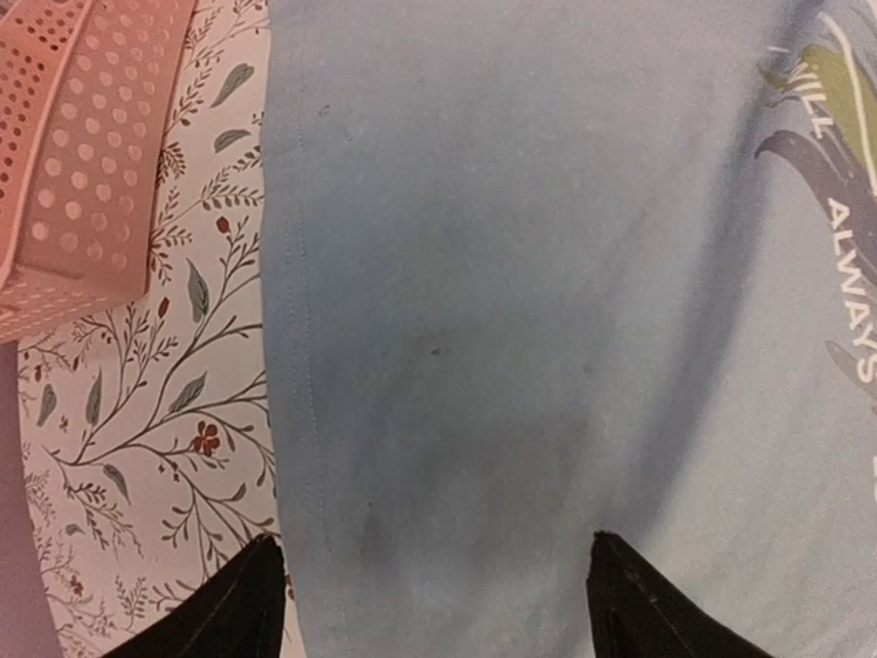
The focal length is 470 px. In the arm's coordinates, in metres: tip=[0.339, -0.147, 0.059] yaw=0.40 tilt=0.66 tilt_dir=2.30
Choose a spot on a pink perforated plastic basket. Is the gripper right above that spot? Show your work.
Pink perforated plastic basket: pixel (87, 65)
Spot straight below the gripper: (478, 507)
Offset right in the image ≈ -0.168 m
Offset up in the image ≈ 0.185 m
Image right, in the arm's axes = (cos(yaw), sin(yaw)) = (cos(0.40), sin(0.40)) = (0.921, 0.389)
Image up, in the arm's axes = (-sin(yaw), cos(yaw)) = (-0.389, 0.921)
Move = offset right × image right + offset up × image up = -0.168 × (0.921, 0.389) + 0.185 × (-0.389, 0.921) = (-0.227, 0.105) m
Target = tip + move = (0.339, -0.147) + (-0.227, 0.105) = (0.112, -0.042) m
Length of the move = √((-0.227)² + 0.105²) = 0.250 m
Lined up (within 0.02 m)? 0.250 ≥ 0.02, so no
